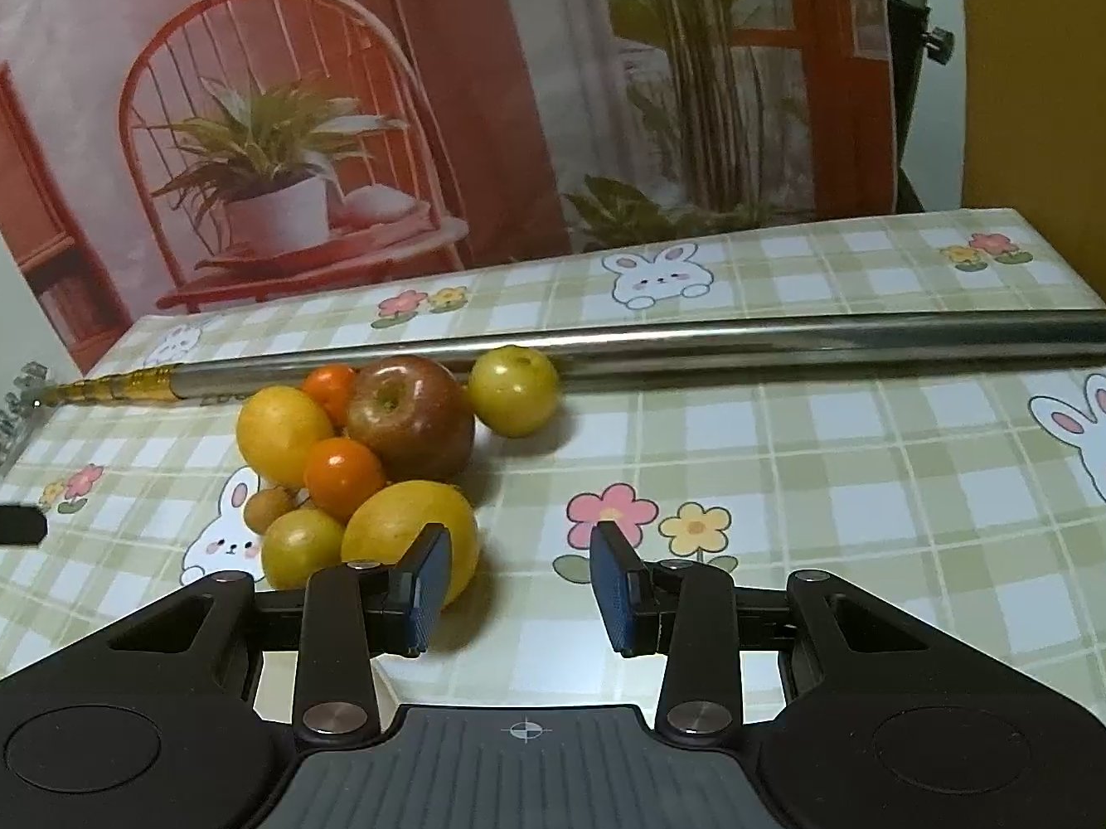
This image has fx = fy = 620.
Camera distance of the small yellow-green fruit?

Estimated at 307 millimetres.

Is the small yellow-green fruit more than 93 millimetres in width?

No

